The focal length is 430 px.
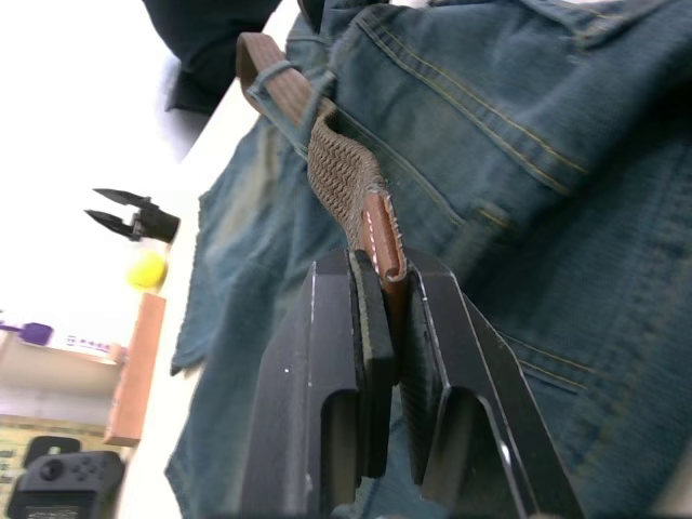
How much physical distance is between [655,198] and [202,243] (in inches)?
19.71

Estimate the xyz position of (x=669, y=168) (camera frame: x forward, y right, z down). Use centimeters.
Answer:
(12.5, 9.8, -2.7)

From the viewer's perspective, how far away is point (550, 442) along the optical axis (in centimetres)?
5.5

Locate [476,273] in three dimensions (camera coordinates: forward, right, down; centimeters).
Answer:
(16.1, 5.1, 0.6)

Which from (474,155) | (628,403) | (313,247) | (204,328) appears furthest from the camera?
(204,328)

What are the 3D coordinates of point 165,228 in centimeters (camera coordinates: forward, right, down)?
(70.7, -29.5, -4.9)

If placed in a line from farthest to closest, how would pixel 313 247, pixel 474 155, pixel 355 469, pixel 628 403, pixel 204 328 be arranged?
1. pixel 204 328
2. pixel 313 247
3. pixel 474 155
4. pixel 628 403
5. pixel 355 469

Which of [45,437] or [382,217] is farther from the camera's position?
[45,437]

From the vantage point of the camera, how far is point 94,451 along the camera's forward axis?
488mm

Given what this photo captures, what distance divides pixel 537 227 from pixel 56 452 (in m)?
0.580

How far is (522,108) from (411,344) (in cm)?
12.8

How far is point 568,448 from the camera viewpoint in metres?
0.124

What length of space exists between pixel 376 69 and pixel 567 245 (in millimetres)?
143

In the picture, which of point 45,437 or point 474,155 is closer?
point 474,155

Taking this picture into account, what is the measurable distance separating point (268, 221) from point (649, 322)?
0.311 m

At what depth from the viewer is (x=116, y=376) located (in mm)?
545

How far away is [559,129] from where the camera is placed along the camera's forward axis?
0.140m

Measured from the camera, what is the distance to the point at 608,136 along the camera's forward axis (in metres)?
0.135

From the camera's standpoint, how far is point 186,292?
547mm

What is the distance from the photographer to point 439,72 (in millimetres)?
207

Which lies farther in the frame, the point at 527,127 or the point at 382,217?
the point at 527,127

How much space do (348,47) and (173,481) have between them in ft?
1.086

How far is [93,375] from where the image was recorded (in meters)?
0.535
